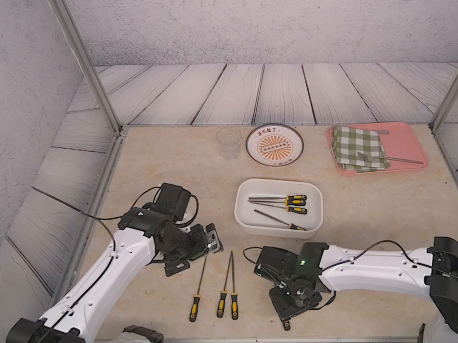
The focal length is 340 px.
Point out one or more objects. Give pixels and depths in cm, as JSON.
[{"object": "clear plastic cup", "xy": [228, 139], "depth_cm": 114.9}, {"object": "metal utensil on tray", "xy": [365, 157], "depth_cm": 112.5}, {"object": "pink plastic tray", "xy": [403, 149], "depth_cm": 116.1}, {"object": "green checkered cloth", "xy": [347, 142], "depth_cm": 116.8}, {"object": "round orange patterned plate", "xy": [273, 144], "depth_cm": 117.9}]
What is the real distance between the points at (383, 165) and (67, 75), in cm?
100.5
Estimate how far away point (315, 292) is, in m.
0.602
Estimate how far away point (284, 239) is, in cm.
95.3
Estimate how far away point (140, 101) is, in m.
1.190
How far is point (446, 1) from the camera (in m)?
0.930
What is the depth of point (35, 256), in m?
0.820
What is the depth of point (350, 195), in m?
1.048
